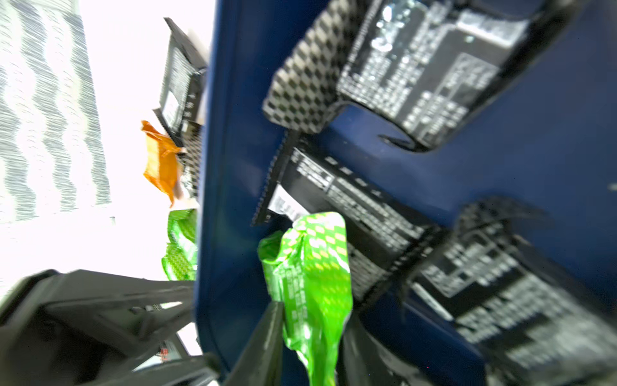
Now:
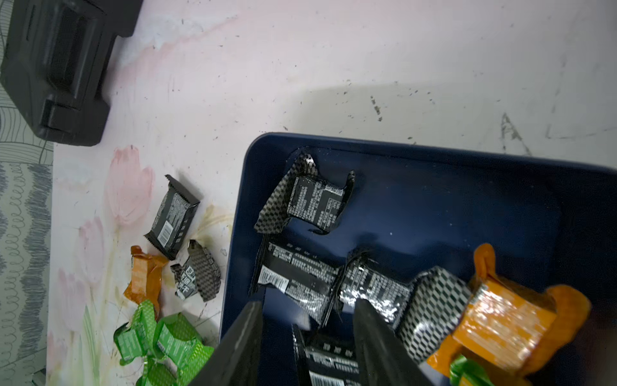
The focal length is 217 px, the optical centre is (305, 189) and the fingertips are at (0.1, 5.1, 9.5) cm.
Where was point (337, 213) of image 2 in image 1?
[475, 100]
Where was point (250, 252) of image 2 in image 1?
[261, 157]
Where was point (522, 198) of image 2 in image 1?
out of view
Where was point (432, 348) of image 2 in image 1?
out of view
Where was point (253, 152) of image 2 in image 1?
out of view
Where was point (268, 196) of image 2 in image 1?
[299, 36]
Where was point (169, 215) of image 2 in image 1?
[172, 84]
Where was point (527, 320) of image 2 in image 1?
out of view
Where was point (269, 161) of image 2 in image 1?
out of view
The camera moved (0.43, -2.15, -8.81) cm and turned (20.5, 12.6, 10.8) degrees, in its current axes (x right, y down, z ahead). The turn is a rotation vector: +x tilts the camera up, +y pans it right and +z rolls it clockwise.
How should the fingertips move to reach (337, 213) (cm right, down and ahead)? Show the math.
Same point in image 1: (475, 100)
Lens distortion: small
Without the rotation = (475, 100) rotated by (-20.5, -12.6, -10.8) degrees = (389, 167)
Parallax in x = 389 - 337 = 52 px
Pixels from centre = 389 - 305 = 84 px
Depth = (focal length × move right - pixels from centre × move ahead) / parallax = (217 × 0.43 - 84 × (-8.81)) / 52 = (93.31 - (-740.04)) / 52 = 833.35 / 52 = 16.0 cm
Right of the camera ≈ 2.4 cm
Down from the camera ≈ 1.6 cm
From the fingertips = (right, down, depth) - fingertips = (2.4, 1.6, 16.0) - (0.1, 5.1, 9.5) = (2.3, -3.5, 6.5) cm
Would the fingertips close on that exact spot? no
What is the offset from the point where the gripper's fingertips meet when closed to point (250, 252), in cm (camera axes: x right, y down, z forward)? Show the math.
Same point in image 1: (261, 157)
Lens distortion: small
Without the rotation = (261, 157) rotated by (-20.5, -12.6, -10.8) degrees = (208, 251)
Parallax in x = 208 - 250 = -42 px
Pixels from centre = 208 - 305 = -97 px
Depth = (focal length × move right - pixels from centre × move ahead) / parallax = (217 × 0.43 - (-97) × (-8.81)) / (-42) = (93.31 - 854.57) / (-42) = -761.26 / (-42) = 18.1 cm
Right of the camera ≈ -4.6 cm
Down from the camera ≈ 4.9 cm
From the fingertips = (right, down, depth) - fingertips = (-4.6, 4.9, 18.1) - (0.1, 5.1, 9.5) = (-4.7, -0.2, 8.6) cm
Would the fingertips close on that exact spot? no
